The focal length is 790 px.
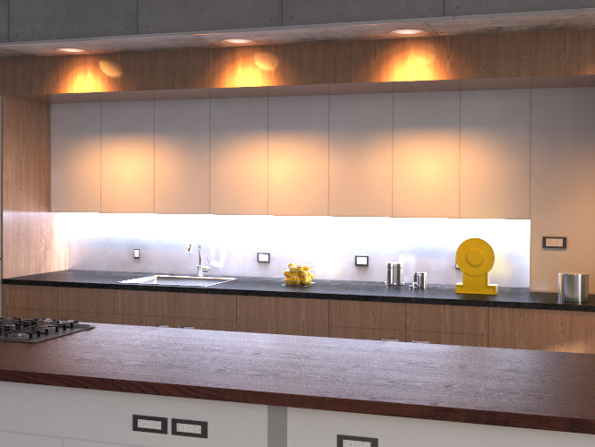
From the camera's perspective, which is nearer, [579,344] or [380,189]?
[579,344]

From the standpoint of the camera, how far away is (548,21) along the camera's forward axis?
4.48 meters

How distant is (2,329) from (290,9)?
96.7 inches

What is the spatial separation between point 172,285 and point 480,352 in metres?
2.71

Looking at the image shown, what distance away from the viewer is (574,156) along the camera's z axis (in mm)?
5208

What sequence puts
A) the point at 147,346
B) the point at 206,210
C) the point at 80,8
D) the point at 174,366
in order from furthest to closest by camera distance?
the point at 206,210
the point at 80,8
the point at 147,346
the point at 174,366

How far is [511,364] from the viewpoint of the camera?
11.4 feet

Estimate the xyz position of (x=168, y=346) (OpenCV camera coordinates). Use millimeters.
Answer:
(-625, 597, 3945)

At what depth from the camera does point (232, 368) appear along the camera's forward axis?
3436 millimetres

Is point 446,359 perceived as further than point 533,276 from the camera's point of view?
No

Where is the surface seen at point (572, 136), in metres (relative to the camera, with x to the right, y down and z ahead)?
(1.85, -0.58, 5.21)

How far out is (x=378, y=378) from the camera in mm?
3227

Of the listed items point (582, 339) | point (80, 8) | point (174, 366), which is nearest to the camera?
point (174, 366)

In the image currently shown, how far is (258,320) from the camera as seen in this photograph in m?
5.48

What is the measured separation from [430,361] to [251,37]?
2.57 meters

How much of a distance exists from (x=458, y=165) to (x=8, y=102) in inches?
136

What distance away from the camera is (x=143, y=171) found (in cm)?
639

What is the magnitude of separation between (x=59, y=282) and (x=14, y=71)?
163cm

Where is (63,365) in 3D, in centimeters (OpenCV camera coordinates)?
(-101, 61, 354)

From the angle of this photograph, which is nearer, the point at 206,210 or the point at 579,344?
the point at 579,344

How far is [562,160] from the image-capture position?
17.2ft

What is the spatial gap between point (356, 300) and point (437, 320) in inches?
21.7

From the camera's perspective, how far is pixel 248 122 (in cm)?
605
